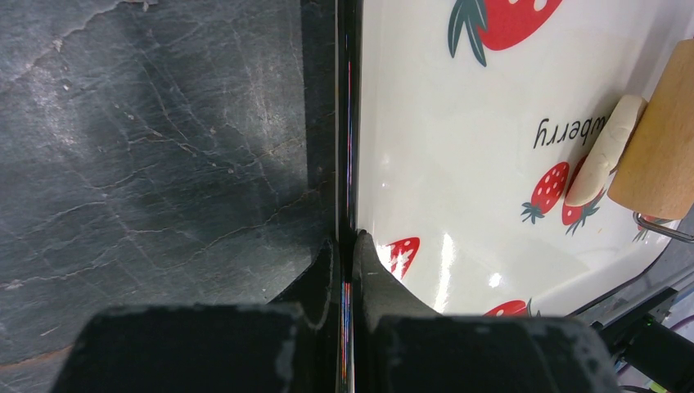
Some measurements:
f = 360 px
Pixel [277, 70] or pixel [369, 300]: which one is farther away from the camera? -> Pixel [277, 70].
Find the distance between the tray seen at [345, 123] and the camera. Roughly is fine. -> 132 mm.
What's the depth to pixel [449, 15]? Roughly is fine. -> 132 mm.
